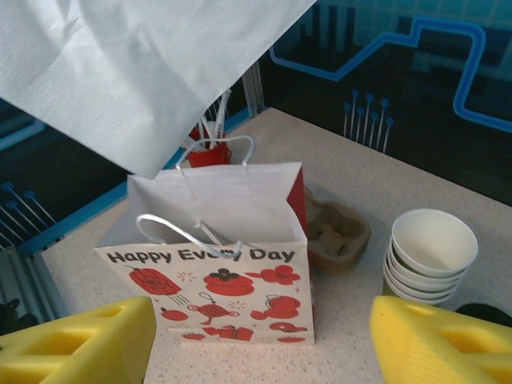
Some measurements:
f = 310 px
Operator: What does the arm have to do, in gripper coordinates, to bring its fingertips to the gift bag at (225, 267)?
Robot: Left 1.4 in, down 5.3 in, forward 7.3 in.
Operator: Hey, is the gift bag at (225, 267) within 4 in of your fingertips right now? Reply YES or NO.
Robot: NO.
